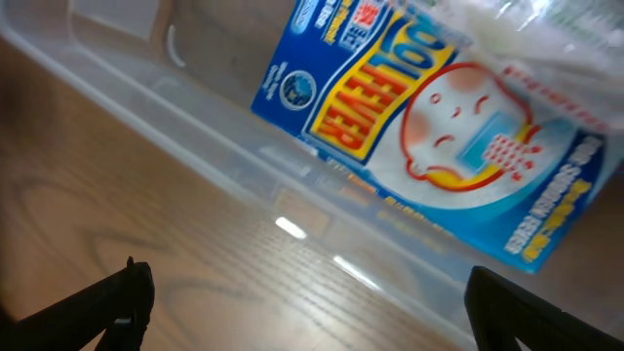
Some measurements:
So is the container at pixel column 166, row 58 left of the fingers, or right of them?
left
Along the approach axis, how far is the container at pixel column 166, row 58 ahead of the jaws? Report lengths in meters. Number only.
0.186
